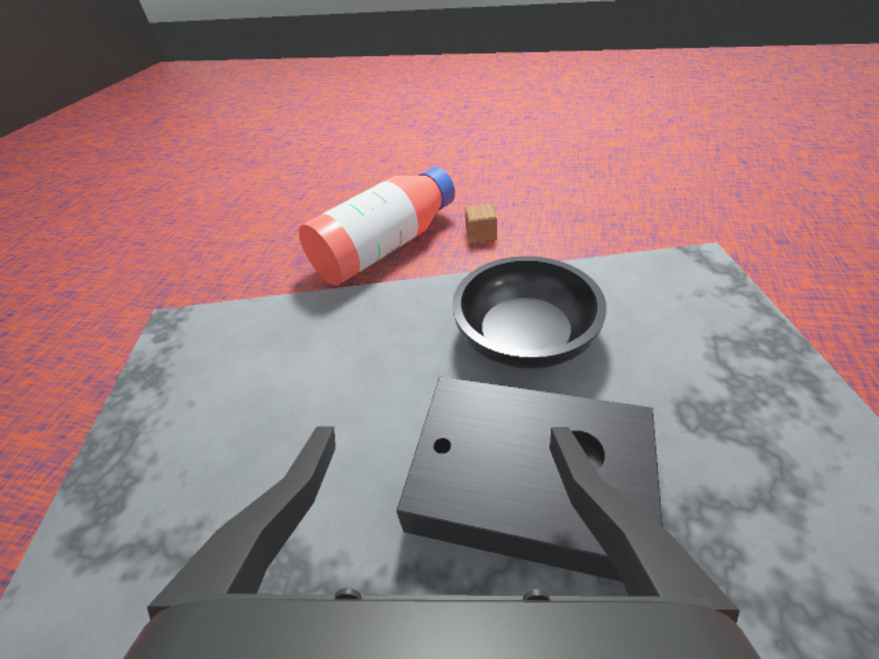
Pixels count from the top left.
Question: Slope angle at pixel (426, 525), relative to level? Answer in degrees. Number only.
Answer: 90

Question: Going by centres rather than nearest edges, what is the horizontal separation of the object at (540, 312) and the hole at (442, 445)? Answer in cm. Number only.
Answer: 9.6

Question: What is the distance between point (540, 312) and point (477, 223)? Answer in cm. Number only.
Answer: 8.9

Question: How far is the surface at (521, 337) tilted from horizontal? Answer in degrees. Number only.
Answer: 0

